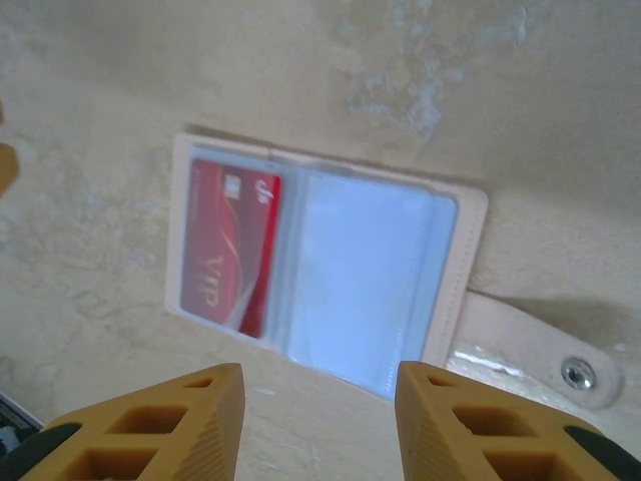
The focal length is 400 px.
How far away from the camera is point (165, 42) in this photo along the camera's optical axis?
0.213 metres

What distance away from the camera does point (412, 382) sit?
0.080m

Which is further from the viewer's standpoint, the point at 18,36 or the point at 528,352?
the point at 18,36

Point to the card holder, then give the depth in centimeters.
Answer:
[372, 280], 17.7 centimeters

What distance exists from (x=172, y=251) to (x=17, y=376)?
0.243 metres

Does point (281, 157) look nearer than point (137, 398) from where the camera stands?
No

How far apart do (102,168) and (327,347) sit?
7.18 inches

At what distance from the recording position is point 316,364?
196mm

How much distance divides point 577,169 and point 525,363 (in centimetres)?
7.7

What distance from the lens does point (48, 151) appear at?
0.897ft

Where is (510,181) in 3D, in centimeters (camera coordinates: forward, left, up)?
(15.0, -7.4, 2.1)

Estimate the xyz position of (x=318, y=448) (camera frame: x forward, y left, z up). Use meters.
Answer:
(0.210, 0.000, -0.113)

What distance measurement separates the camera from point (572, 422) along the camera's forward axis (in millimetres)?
65

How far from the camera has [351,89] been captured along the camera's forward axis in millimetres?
172

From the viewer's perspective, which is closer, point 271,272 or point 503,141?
point 503,141

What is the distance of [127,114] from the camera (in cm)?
23.4

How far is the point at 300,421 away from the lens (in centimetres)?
21.3

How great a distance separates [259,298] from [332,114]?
0.096 meters
